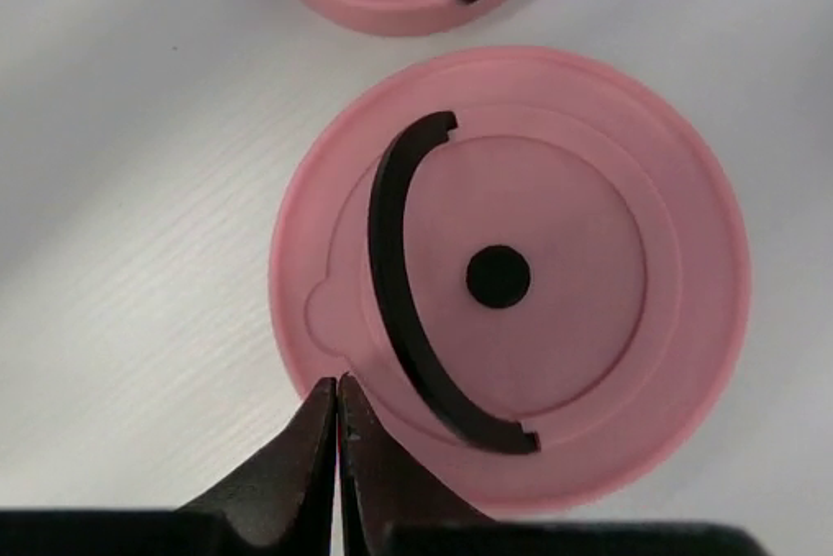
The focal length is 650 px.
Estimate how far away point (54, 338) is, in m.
0.259
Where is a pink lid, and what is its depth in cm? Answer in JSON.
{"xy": [568, 168], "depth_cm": 16.3}
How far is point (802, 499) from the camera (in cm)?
21.7
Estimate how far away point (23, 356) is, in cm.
26.1
